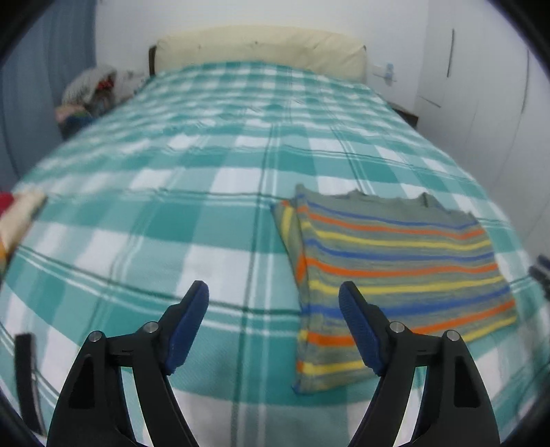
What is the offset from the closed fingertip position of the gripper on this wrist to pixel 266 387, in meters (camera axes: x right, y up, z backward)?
(-0.004, -0.100, -0.010)

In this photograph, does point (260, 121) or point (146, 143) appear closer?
point (146, 143)

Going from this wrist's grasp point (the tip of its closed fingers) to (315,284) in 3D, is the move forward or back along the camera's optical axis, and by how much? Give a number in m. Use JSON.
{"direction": "forward", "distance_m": 0.070}

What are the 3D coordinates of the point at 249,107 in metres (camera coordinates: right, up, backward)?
(-0.091, 0.481, -0.749)

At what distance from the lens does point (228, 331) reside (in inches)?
6.90

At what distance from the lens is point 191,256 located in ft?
0.757

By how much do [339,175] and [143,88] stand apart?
160.3 centimetres

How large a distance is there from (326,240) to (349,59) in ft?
5.194

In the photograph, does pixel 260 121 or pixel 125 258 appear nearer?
pixel 125 258

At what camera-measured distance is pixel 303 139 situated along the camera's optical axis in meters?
0.470

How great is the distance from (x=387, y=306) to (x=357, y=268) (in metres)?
0.057

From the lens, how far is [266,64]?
109.9 centimetres

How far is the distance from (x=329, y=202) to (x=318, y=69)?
4.600 ft

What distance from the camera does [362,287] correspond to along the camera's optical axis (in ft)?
0.679

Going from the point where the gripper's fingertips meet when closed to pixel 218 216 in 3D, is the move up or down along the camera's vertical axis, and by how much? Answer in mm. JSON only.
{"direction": "up", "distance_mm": 50}

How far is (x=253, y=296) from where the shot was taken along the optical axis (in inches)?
8.01

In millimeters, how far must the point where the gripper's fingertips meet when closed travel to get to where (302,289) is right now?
85

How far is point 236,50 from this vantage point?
1062 mm

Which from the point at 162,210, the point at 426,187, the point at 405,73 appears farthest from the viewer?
the point at 405,73

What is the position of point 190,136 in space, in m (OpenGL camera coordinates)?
(-0.210, 0.232, -0.479)

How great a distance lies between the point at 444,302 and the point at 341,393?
171mm

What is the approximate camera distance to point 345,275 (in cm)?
21.8

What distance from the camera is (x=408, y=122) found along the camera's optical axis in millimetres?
1268

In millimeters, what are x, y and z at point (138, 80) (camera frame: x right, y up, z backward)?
(-1218, 1333, -1281)

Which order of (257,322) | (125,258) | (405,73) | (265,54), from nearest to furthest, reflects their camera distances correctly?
(257,322), (125,258), (265,54), (405,73)

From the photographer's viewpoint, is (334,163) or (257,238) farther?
(334,163)

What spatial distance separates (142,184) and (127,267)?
18.3cm
